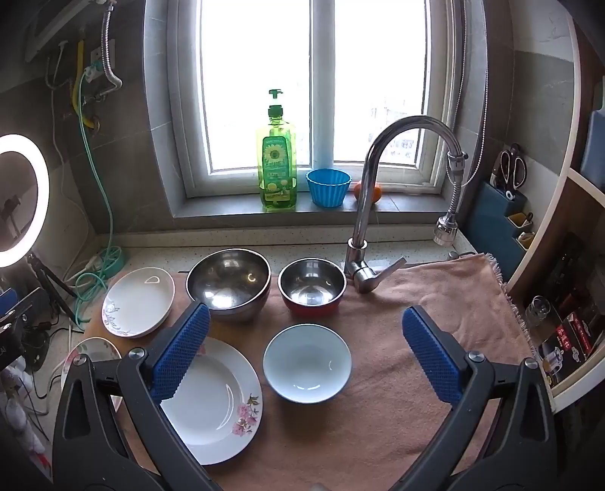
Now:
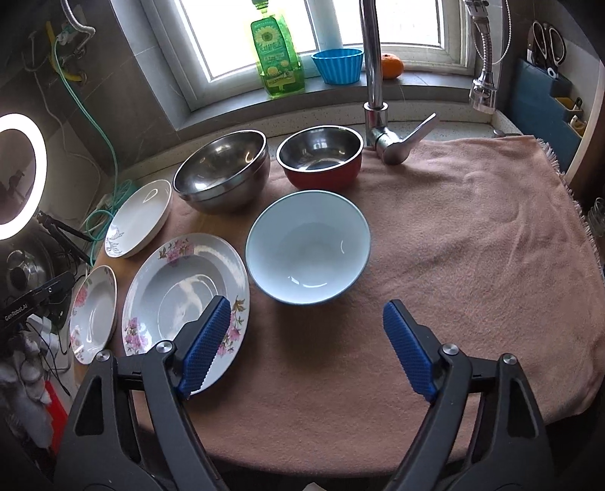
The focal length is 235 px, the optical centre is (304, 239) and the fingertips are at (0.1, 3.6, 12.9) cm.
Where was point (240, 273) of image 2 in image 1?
[252, 376]
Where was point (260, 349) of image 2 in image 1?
[268, 430]
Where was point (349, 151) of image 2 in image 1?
[334, 284]
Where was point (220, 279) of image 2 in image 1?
[233, 379]
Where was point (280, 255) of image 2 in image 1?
[284, 366]
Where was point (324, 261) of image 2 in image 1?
[316, 372]
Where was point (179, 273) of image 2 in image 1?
[191, 367]
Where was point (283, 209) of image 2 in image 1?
[289, 335]
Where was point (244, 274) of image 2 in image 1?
[256, 376]
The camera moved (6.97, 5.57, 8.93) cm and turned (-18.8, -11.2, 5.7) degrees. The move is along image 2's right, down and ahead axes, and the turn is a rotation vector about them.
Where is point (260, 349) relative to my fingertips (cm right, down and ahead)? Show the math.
Same point in image 1: (268, 430)
Lens distortion: large, but it has little effect on this depth
Without the rotation = (268, 430) rotated by (18.8, 11.2, -5.7) degrees = (329, 326)
Shift in x = 329 − 260 = 69 px
Pixels from centre = 329 − 304 = 25 px
Depth = (focal length × move right − pixels from centre × move ahead) / shift = (235 × 6.97 − 25 × 8.93) / 69 = (1637.95 − 223.25) / 69 = 1414.7 / 69 = 20.5 cm
Right of the camera ≈ -4.2 cm
Down from the camera ≈ 10.5 cm
Offset = (right, down, depth) − fingertips = (-4.2, 10.5, 20.5) − (0.1, 3.6, 12.9) = (-4.3, 6.9, 7.6) cm
Between the fingers? no
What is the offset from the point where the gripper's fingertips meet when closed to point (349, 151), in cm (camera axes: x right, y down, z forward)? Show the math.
Same point in image 1: (334, 284)
Lens distortion: too large to triangulate
Estimated depth ≈ 29.8 cm
Right of the camera ≈ 6.1 cm
Down from the camera ≈ -11.9 cm
Offset = (right, down, depth) − fingertips = (6.1, -11.9, 29.8) − (0.1, 3.6, 12.9) = (6.0, -15.5, 16.9) cm
Between the fingers? no
